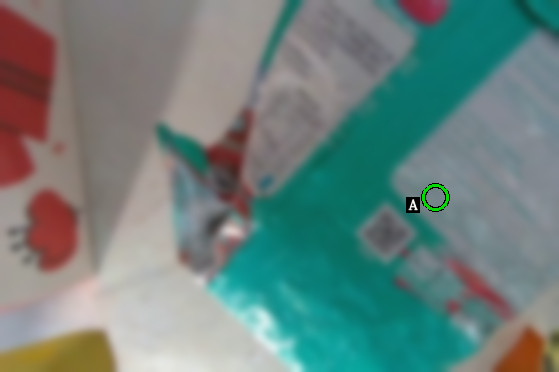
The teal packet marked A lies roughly 47 mm from the fingertips.
